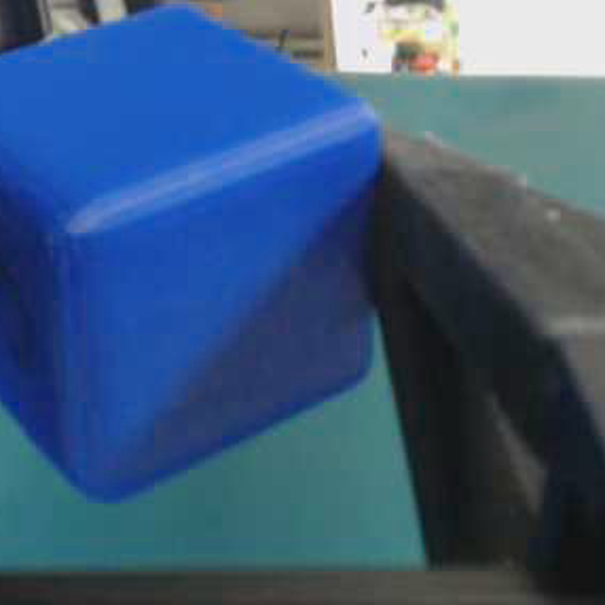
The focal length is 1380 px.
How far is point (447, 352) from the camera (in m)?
0.126
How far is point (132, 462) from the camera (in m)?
0.142
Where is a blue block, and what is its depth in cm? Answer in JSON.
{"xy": [147, 187], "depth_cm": 13.1}
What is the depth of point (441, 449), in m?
0.122
